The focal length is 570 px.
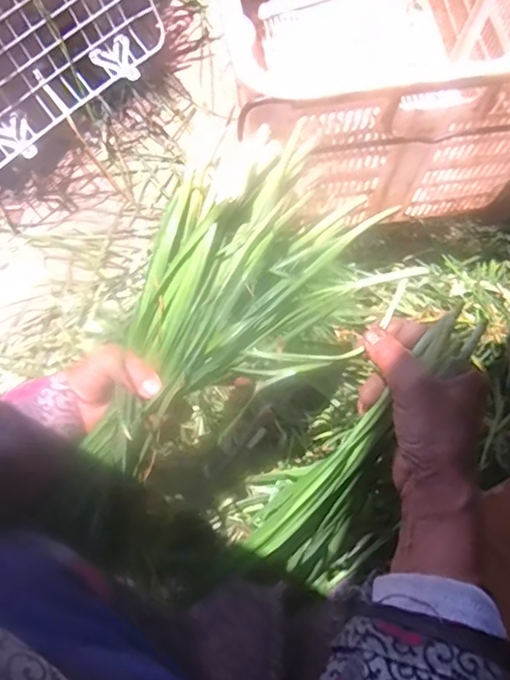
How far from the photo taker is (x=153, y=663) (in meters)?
0.306

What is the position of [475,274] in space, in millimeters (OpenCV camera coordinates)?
(350, -102, 916)

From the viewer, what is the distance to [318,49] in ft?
3.818

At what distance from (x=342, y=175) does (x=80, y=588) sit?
0.662m

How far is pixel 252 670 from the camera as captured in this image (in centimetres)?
32.9

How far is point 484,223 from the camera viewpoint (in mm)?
988

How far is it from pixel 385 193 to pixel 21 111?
591 mm

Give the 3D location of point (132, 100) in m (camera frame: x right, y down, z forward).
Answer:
(-0.242, -0.465, 1.104)

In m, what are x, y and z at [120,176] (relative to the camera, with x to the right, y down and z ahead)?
(-0.249, -0.297, 1.033)

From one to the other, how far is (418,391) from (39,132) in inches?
31.51

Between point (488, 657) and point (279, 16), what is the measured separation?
1219 mm

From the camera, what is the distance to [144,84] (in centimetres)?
112.1

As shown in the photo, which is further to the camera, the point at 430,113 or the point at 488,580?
the point at 430,113

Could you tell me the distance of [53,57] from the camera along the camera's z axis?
2.991 ft

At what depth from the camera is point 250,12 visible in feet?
3.909

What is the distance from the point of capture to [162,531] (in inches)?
23.28

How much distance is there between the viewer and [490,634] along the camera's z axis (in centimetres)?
30.5

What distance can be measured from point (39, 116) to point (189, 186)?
1.959 feet

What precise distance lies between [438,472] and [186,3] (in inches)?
47.04
